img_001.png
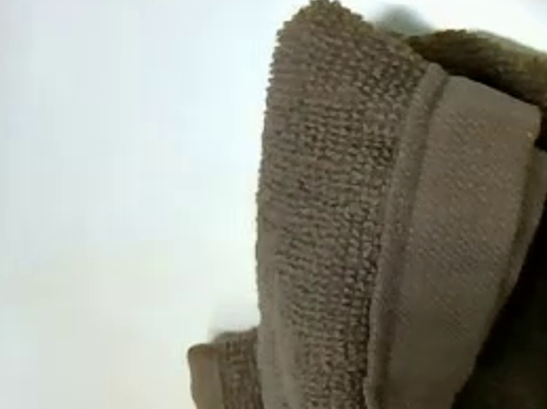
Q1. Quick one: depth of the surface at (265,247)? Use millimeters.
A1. 124

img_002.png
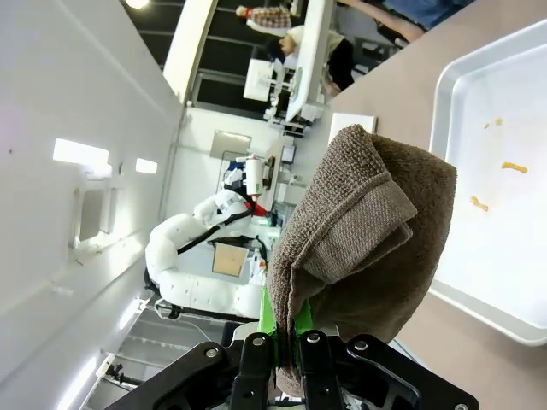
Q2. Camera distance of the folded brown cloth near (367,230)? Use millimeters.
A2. 103

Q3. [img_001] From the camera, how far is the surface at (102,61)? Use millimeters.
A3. 176

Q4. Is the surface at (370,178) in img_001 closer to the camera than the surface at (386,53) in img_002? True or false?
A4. true

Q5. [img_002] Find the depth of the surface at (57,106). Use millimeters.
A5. 1918

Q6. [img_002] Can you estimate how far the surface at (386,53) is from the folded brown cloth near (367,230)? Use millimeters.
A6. 2754

